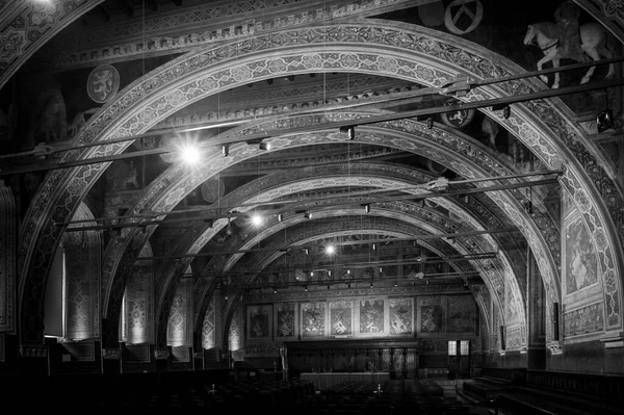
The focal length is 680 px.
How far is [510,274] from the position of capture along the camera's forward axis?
23172 millimetres

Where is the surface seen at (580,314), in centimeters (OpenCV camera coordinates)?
(569, 227, 1436)

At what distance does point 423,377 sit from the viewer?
119 ft

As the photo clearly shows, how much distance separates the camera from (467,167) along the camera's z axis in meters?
18.8

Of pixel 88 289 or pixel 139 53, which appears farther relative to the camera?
pixel 88 289

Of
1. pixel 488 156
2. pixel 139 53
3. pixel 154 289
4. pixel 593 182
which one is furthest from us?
pixel 154 289

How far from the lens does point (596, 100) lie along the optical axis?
12.0 meters

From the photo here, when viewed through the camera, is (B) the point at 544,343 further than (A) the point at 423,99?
Yes

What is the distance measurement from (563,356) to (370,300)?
23.3 meters

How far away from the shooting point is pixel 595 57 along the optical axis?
1144cm

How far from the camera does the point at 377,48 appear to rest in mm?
13352

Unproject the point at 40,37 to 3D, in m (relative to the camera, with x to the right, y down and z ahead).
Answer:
(-5.19, -3.23, 12.94)

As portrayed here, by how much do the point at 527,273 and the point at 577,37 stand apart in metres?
11.5

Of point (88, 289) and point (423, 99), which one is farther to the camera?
point (88, 289)

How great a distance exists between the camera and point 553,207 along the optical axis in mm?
17547

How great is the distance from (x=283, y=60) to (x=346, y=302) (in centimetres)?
2648

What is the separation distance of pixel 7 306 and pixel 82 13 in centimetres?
730

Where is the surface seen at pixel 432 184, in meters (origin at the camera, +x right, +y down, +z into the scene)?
(2.96, -0.56, 16.72)

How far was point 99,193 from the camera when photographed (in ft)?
70.8

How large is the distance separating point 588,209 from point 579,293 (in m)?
2.61

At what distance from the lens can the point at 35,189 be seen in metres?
16.1

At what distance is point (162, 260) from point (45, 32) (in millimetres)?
15035

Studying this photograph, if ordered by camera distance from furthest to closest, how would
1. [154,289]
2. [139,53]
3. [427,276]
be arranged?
[427,276] → [154,289] → [139,53]
